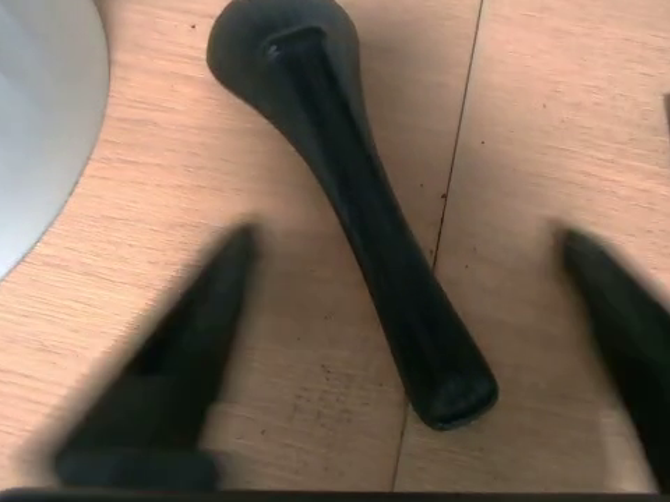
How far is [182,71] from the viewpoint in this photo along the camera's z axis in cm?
14.5

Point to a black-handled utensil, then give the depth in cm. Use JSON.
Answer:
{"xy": [367, 222], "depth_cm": 11.3}

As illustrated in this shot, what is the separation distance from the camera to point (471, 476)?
10.9 cm

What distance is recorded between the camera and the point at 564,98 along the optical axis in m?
0.134

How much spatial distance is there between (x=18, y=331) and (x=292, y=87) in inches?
3.81

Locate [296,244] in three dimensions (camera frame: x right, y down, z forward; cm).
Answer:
(-1.0, -0.2, 12.9)

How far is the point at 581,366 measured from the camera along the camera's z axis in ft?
0.376

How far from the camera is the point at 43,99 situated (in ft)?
0.409

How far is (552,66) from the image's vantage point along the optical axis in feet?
0.450

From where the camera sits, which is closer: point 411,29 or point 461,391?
point 461,391

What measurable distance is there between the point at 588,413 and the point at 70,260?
0.144m

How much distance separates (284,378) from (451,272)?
0.052 metres

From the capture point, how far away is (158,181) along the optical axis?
0.136 metres

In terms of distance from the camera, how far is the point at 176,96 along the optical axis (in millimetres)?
143

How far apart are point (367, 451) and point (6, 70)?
12.5 cm

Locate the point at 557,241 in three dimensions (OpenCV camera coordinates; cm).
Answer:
(6.3, -0.3, 12.3)
